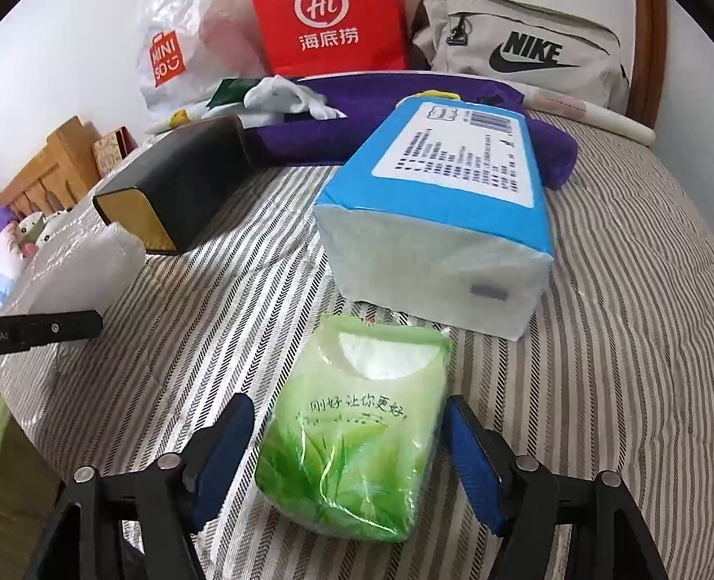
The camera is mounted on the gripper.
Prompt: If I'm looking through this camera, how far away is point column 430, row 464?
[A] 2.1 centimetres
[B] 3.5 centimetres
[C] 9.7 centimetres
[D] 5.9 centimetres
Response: [C]

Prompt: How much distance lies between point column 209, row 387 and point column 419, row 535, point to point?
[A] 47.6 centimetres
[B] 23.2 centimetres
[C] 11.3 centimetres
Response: [C]

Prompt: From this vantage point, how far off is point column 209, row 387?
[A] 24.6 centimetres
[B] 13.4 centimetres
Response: [B]

